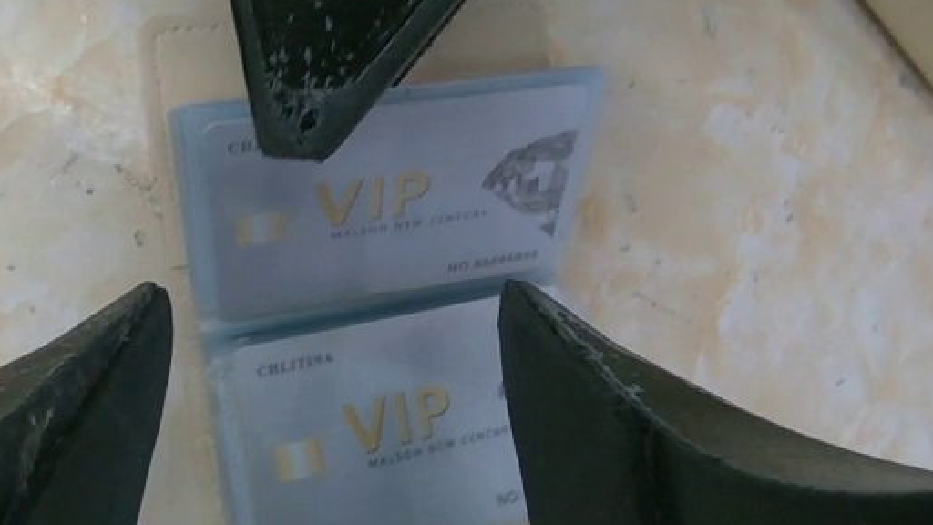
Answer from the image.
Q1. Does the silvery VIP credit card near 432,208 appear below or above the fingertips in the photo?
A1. In the photo, the silvery VIP credit card near 432,208 is above the fingertips.

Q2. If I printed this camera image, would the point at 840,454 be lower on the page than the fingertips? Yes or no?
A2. Yes.

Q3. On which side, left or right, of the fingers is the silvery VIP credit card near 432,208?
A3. I'd say right.

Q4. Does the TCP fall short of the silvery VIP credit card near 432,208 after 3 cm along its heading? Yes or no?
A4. Yes

